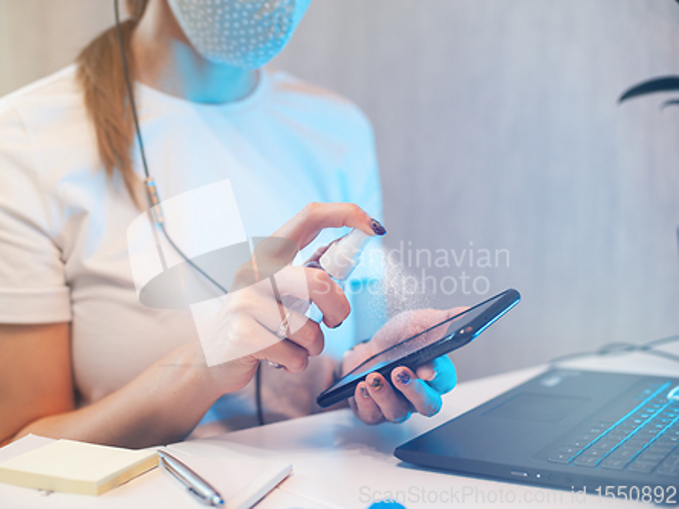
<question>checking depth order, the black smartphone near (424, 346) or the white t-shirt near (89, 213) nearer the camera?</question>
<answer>the black smartphone</answer>
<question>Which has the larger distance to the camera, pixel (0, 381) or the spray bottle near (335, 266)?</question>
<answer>pixel (0, 381)</answer>
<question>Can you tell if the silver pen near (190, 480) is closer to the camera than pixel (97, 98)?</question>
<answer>yes</answer>
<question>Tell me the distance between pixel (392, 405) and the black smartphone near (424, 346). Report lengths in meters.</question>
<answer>0.073 meters</answer>
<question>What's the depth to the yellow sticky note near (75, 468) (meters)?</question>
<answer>0.443 meters</answer>
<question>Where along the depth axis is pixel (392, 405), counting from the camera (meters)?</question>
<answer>0.541 meters</answer>
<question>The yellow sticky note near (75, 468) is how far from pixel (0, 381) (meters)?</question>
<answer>0.194 meters</answer>
